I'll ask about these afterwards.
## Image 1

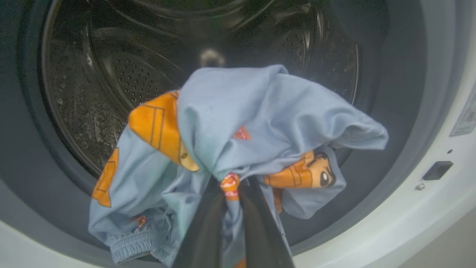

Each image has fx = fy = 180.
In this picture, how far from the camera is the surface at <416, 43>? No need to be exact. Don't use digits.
Three inches.
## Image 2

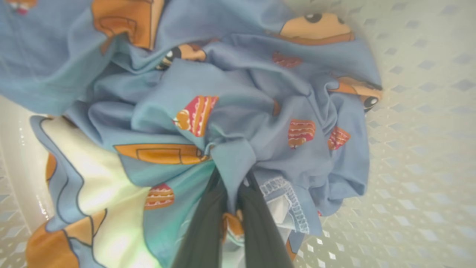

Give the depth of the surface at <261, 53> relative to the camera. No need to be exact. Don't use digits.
Four inches.
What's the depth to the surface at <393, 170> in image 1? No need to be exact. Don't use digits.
Five inches.
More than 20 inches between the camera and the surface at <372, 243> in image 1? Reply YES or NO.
NO.
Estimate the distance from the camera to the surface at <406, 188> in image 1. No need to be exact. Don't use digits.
Six inches.
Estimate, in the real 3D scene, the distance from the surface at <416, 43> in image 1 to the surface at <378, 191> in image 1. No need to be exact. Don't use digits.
Five inches.
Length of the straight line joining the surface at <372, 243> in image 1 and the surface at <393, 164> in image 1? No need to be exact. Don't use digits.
Six inches.
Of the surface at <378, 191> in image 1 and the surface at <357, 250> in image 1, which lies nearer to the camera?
The surface at <378, 191> in image 1.
